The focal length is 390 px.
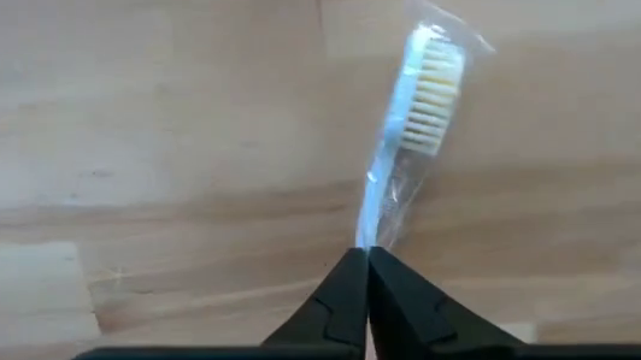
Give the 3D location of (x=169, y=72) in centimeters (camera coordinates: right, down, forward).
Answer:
(-4.4, -3.2, 11.8)

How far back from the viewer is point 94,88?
4.74 inches

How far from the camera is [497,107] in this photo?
0.111m

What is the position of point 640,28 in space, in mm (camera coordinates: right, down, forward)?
(88, -42, 105)

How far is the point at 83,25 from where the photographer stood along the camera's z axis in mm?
118

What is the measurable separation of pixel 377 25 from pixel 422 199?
52 millimetres

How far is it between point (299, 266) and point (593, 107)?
99 mm

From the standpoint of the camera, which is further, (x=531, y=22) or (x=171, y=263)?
(x=171, y=263)

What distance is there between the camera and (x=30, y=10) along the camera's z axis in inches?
4.65

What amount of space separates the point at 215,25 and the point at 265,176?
4.6 centimetres

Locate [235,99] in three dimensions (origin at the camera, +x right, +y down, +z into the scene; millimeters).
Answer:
(-25, -24, 117)

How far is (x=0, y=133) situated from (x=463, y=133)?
0.467 ft

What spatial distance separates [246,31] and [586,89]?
98 millimetres

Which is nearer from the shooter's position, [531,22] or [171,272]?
[531,22]

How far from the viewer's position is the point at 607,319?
119mm

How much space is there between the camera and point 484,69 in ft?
0.361

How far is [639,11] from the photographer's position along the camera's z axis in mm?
104

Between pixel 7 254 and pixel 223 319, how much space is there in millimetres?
75

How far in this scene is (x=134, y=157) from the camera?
12.3 centimetres

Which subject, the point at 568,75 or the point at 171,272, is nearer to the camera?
the point at 568,75

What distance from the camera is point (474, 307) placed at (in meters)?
0.122
